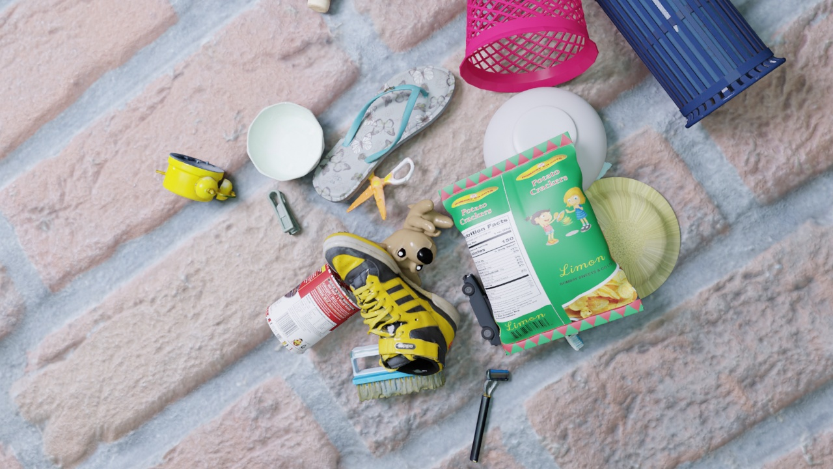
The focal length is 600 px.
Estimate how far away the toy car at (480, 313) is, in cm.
87.5
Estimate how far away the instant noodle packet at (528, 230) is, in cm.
81.2
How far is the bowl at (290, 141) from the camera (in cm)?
90.5
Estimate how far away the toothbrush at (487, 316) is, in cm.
87.9
